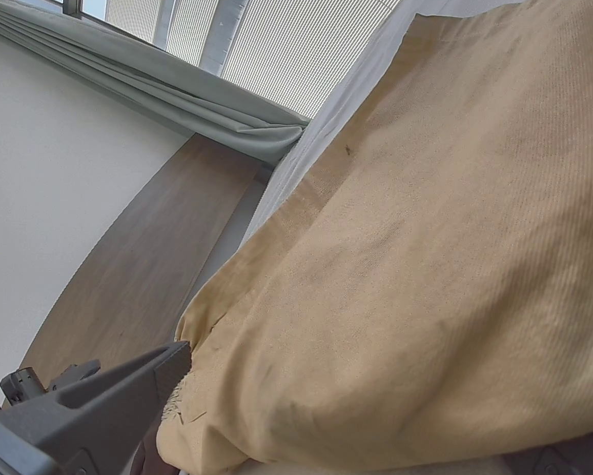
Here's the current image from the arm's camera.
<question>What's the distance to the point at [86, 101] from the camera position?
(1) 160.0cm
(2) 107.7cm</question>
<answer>(2)</answer>
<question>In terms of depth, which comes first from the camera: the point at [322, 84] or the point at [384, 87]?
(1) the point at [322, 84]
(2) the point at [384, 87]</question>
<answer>(2)</answer>
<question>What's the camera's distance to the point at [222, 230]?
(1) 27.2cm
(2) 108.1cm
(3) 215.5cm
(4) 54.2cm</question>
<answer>(2)</answer>
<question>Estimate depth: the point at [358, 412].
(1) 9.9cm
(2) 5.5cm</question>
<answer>(2)</answer>
